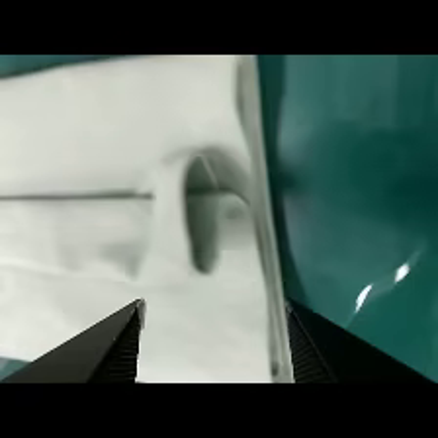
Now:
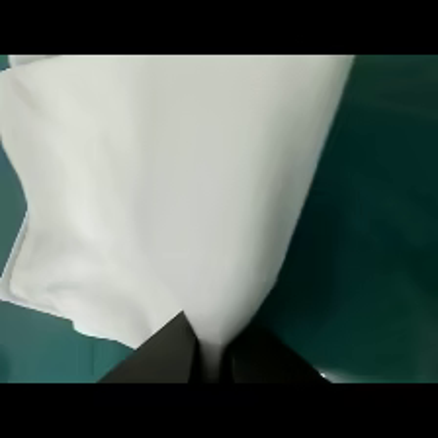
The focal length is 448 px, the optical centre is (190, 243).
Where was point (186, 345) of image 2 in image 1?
on the gripper
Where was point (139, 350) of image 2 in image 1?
on the gripper
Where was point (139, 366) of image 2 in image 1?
on the gripper
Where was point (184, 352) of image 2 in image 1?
on the gripper
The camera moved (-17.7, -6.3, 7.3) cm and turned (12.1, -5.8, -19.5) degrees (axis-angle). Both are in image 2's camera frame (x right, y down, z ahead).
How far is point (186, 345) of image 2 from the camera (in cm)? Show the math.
Match in image 1: it moves with the camera, so can't triangulate
Estimated depth ≈ 12.8 cm
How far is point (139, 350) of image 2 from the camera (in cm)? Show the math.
Match in image 1: it moves with the camera, so can't triangulate
Estimated depth ≈ 12.2 cm
